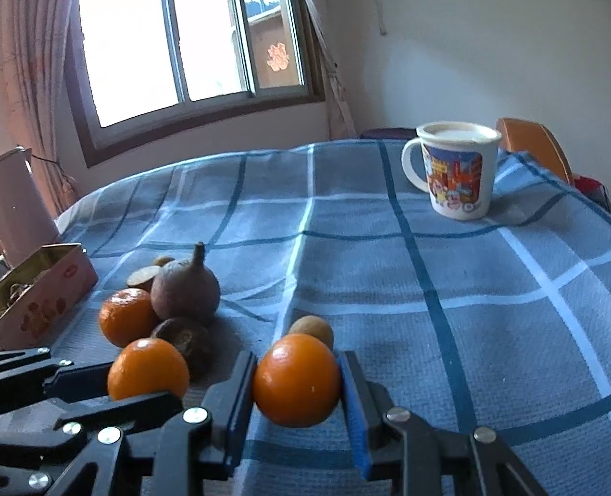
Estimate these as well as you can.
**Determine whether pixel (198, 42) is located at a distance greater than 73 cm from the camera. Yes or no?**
Yes

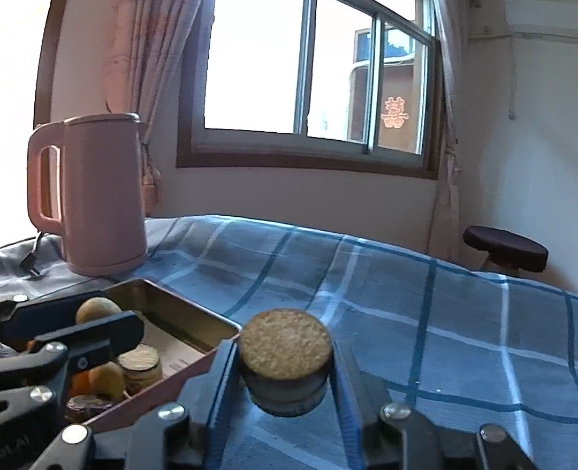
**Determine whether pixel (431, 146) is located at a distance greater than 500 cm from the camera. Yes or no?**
No

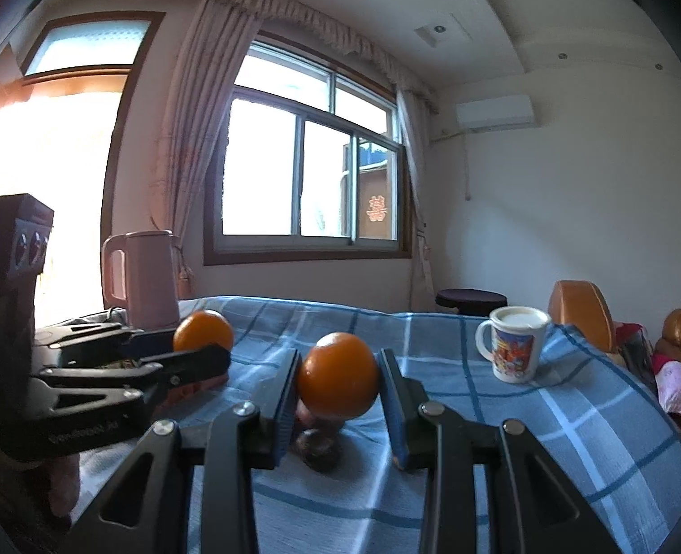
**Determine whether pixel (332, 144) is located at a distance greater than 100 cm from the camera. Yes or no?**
Yes

